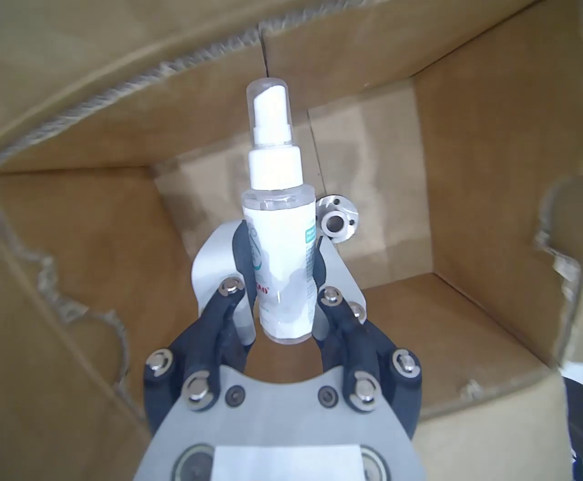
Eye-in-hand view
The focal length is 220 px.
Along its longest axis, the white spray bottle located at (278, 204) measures 14cm.
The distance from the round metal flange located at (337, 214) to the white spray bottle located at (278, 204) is 14cm.
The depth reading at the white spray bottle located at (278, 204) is 10cm.
